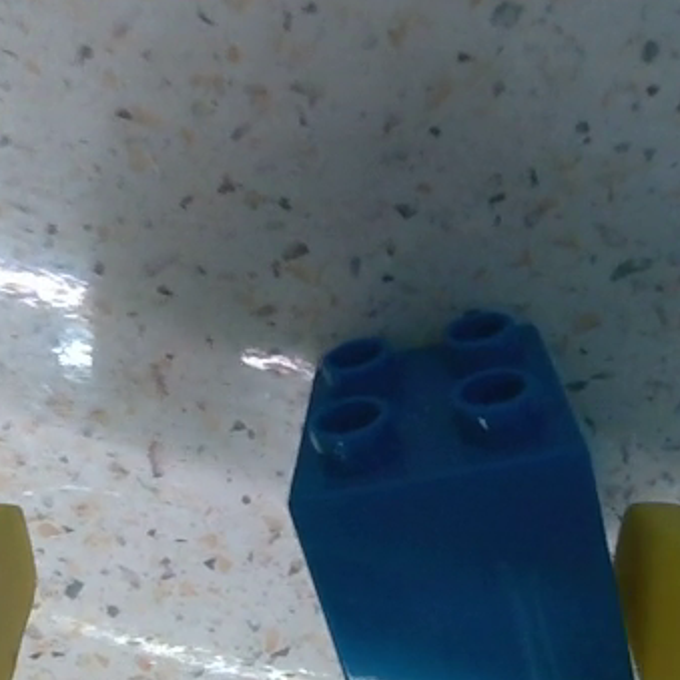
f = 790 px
(1) Operator question: is the blue cube at pixel (448,512) on the right of the gripper?
Solution: Yes.
